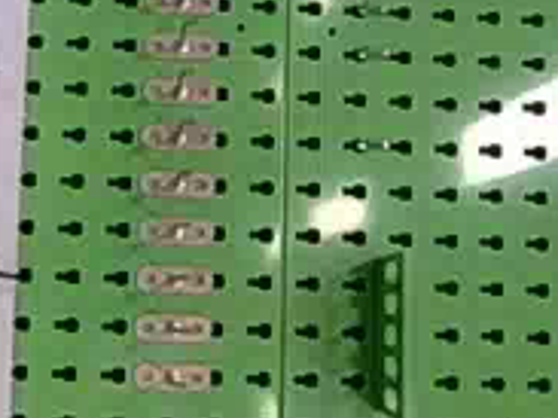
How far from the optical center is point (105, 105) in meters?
0.685

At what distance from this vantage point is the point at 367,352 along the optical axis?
706 mm

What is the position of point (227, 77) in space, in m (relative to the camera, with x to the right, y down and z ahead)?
(-0.058, -0.140, 0.718)

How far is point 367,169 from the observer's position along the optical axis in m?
0.736

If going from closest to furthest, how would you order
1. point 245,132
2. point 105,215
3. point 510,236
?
point 105,215 → point 245,132 → point 510,236

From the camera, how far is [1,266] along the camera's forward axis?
22.10 inches

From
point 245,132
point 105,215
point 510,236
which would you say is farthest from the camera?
point 510,236

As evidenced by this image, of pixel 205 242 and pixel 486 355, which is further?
pixel 486 355

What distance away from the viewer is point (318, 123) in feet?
2.401

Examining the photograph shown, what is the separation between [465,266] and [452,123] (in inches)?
6.11

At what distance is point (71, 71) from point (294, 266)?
313 mm

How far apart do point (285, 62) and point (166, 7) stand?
141mm

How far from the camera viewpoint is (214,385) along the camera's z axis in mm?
672

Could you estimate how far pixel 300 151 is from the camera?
723mm

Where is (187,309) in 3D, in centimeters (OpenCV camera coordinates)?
(-9.5, 10.4, 67.2)

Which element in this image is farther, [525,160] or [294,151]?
[525,160]

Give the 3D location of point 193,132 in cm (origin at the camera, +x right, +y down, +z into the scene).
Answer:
(-9.2, -8.1, 70.1)

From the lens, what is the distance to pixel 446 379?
73.1cm

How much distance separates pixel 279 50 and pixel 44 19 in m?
0.254

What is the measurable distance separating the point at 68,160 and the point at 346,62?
316 millimetres

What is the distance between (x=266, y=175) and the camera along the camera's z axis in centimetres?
71.1

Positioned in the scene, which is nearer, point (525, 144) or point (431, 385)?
point (431, 385)

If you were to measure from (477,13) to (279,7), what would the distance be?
0.720 feet
